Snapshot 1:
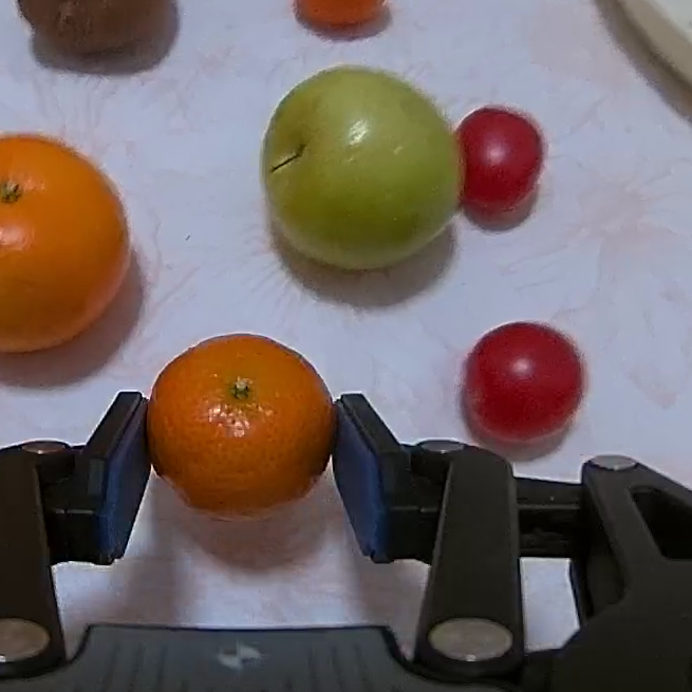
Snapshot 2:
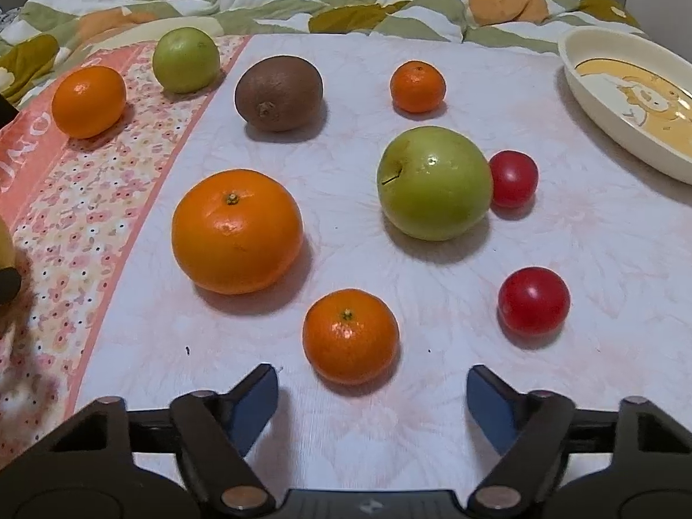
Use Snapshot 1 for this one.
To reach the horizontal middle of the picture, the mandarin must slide right.
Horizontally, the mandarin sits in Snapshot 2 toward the left.
